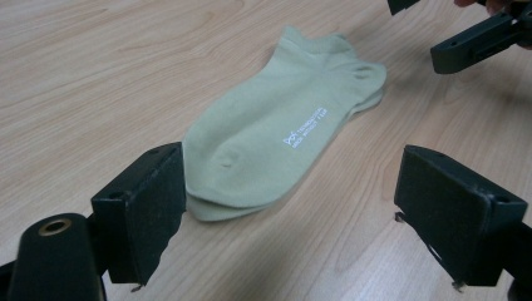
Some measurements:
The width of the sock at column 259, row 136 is 8 cm.
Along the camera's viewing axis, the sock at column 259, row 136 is 19 cm out.
